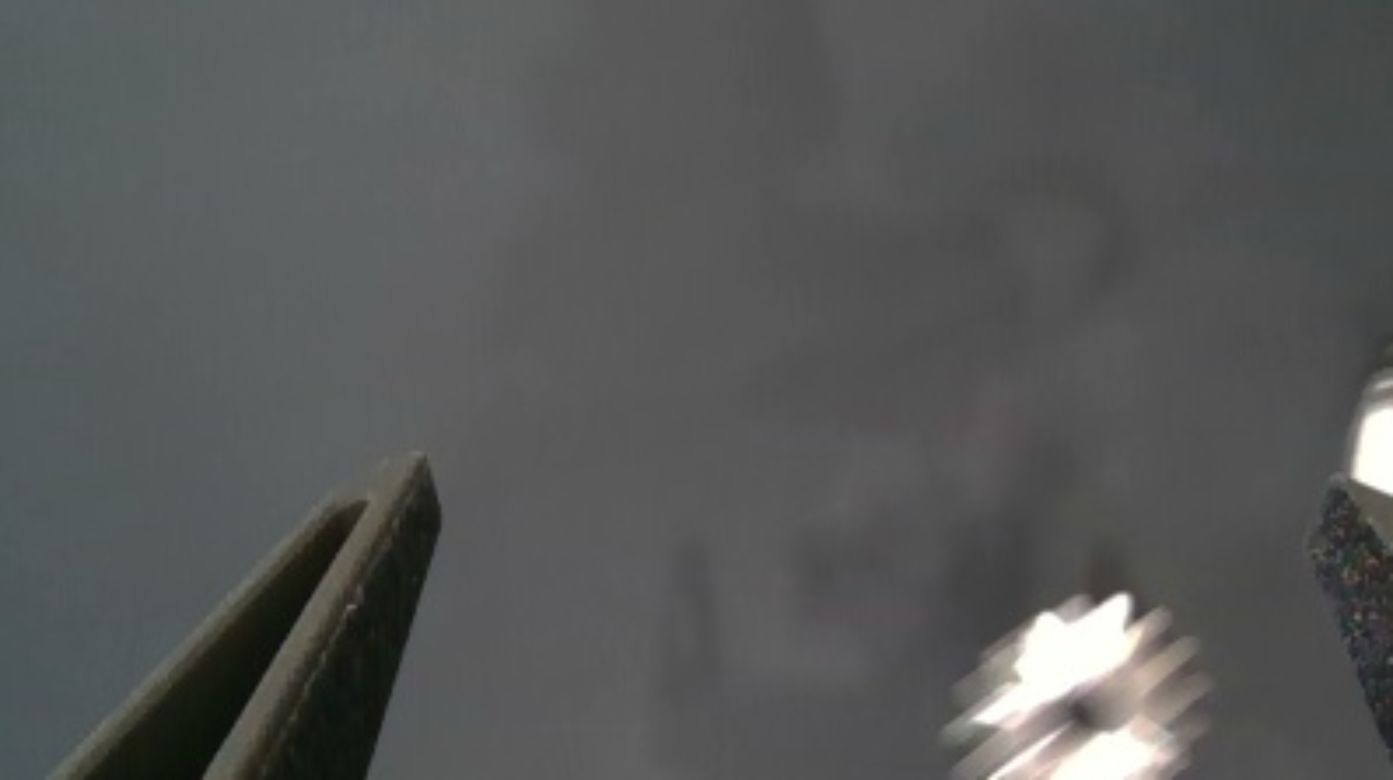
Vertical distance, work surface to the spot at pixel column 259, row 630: 0.213m
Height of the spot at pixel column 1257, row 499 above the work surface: 0.000m
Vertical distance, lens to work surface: 0.304m
